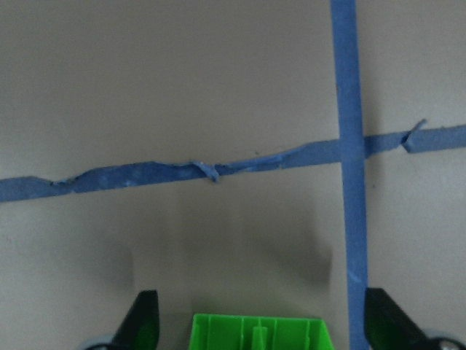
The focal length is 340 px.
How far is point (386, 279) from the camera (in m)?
0.16
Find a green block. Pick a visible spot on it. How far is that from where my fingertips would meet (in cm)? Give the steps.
Where the fingertips would meet: pixel (260, 299), depth ≈ 16.0 cm
Green block: pixel (215, 332), depth ≈ 15.7 cm
Forward = object depth - fingertip depth = 15.7 - 16.0 = -0.3 cm
Right of the fingertips ≈ -2.1 cm
Down from the fingertips ≈ 1.4 cm
Distance = sqrt(forward^2 + right^2 + down^2) = sqrt((-0.3)^2 + (-2.1)^2 + 1.4^2) = 2.5 cm
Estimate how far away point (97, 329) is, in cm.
16.5
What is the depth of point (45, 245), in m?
0.15
